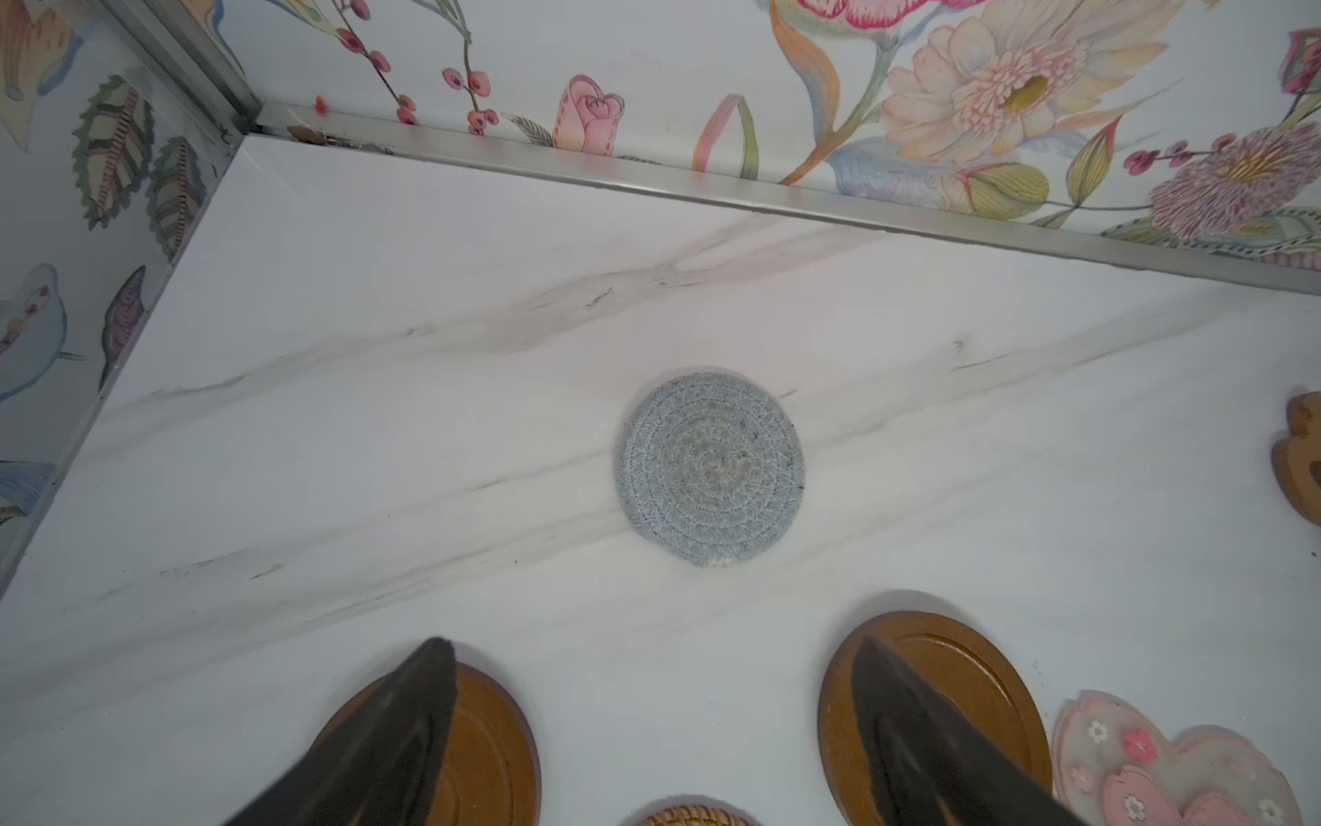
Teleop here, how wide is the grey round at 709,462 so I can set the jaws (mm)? Roughly 108 mm.
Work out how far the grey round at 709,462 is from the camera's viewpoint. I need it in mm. 270 mm or so.
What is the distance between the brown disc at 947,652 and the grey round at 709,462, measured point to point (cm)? Estimated: 14.9 cm.
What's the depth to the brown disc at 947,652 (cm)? Somewhere near 23.5 cm.
